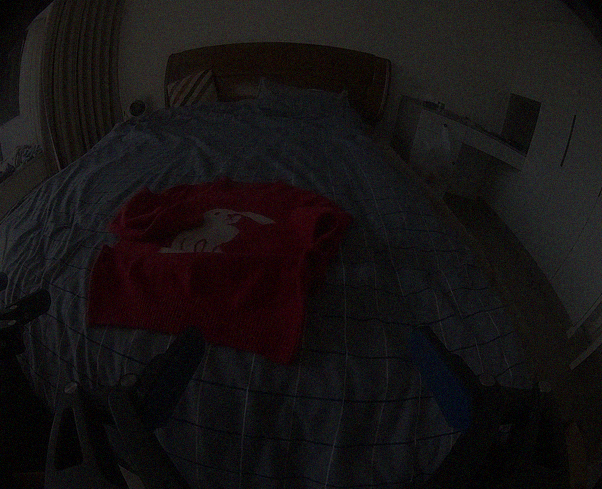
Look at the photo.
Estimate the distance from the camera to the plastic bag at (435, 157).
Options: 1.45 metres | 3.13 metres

1.45 metres

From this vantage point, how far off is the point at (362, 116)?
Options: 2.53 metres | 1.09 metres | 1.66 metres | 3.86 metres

1.66 metres

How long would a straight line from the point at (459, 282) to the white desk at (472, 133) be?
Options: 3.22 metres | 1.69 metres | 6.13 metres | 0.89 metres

1.69 metres

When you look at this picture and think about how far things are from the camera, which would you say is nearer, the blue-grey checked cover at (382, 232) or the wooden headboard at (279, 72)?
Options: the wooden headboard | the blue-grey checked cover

the blue-grey checked cover

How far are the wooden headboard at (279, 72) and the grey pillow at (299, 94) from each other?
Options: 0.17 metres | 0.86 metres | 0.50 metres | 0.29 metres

0.29 metres

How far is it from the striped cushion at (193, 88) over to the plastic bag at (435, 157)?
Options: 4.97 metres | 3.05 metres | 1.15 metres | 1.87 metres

1.87 metres

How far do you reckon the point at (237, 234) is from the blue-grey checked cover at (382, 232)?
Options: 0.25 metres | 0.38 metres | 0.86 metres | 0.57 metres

0.25 metres

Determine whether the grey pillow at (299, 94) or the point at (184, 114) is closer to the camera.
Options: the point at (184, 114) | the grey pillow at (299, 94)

the point at (184, 114)

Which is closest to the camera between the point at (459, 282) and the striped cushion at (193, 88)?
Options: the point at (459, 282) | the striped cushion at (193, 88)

the point at (459, 282)

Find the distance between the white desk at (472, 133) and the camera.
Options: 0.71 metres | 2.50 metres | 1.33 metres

1.33 metres

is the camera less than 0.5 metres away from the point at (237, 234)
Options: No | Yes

Yes

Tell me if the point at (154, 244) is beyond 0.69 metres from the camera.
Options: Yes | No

No

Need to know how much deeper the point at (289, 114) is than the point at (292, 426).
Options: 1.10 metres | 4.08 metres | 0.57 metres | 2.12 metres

1.10 metres

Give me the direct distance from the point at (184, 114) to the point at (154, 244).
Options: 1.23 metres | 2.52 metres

1.23 metres

